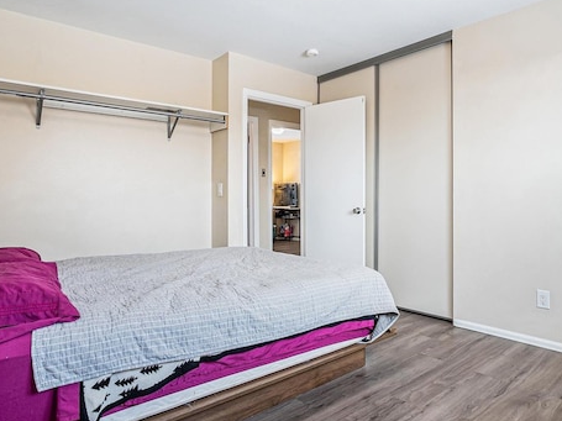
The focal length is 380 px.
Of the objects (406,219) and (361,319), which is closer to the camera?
(361,319)

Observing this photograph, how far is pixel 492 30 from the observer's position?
9.08ft

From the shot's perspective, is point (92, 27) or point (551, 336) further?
point (92, 27)

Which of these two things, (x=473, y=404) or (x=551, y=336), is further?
(x=551, y=336)

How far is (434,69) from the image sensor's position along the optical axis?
3.23 metres

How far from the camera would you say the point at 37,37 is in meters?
3.15

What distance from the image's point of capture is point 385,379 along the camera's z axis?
7.31 ft

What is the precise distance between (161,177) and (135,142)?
38cm

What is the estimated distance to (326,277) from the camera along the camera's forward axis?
2107mm

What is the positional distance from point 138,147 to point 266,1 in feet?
5.72

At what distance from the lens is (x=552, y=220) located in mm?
2500

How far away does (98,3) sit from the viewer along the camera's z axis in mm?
2822

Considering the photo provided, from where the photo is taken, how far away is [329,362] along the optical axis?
215cm

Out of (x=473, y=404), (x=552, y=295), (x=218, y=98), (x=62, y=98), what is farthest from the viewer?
(x=218, y=98)

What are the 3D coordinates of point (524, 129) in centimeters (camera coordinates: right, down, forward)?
(179, -60, 261)

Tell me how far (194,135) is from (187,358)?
272 centimetres

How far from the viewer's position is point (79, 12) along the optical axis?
9.82 ft

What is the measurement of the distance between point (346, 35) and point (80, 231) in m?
2.78

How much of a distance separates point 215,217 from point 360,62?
220 centimetres

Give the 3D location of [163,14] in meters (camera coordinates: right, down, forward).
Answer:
(-0.88, -1.50, 2.95)

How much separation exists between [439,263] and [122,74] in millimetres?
3273

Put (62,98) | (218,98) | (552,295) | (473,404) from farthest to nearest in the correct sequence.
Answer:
(218,98)
(62,98)
(552,295)
(473,404)

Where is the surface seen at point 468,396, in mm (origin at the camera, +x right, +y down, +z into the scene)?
(1015, 1005, 2000)
